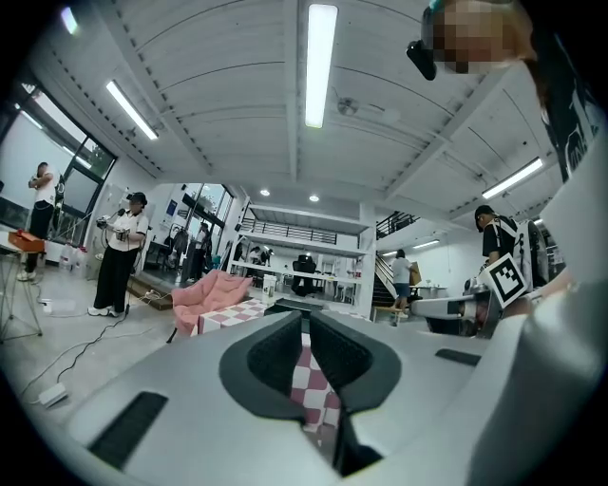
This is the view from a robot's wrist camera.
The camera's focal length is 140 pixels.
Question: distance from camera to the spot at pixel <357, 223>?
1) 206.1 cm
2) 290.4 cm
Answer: 1

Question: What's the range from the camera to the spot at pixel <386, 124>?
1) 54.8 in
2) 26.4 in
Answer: 1

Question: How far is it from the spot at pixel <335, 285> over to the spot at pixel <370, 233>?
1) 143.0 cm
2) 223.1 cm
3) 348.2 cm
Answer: 3

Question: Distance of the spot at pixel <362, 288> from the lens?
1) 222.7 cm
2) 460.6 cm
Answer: 1

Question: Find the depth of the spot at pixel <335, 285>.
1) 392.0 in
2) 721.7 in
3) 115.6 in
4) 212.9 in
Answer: 4

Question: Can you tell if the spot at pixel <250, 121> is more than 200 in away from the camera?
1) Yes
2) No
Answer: 2

